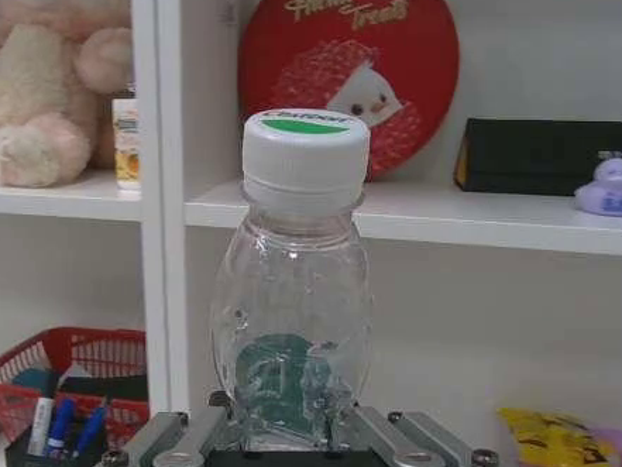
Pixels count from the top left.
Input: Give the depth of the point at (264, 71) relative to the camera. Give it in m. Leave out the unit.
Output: 0.578
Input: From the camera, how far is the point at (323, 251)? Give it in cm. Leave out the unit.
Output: 15.9
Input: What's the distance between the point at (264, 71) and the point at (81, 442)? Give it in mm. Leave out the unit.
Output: 420
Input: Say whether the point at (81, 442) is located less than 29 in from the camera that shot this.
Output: Yes
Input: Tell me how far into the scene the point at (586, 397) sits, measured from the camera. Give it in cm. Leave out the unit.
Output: 68.9
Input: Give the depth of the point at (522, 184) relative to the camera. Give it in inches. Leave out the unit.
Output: 21.4
